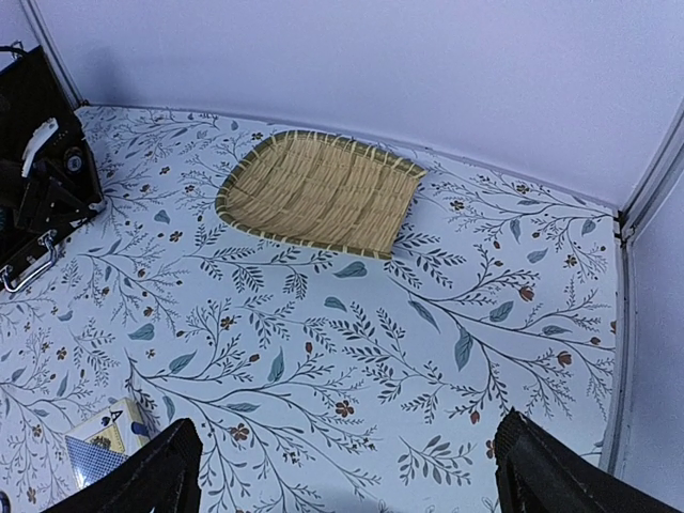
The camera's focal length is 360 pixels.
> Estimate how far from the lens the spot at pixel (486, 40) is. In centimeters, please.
32 centimeters
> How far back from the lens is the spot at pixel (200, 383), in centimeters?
30 centimeters
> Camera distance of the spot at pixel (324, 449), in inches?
10 inches
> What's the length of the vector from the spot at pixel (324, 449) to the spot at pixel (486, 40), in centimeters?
42 centimeters
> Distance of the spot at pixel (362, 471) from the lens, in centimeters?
25 centimeters
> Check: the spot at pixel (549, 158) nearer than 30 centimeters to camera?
no
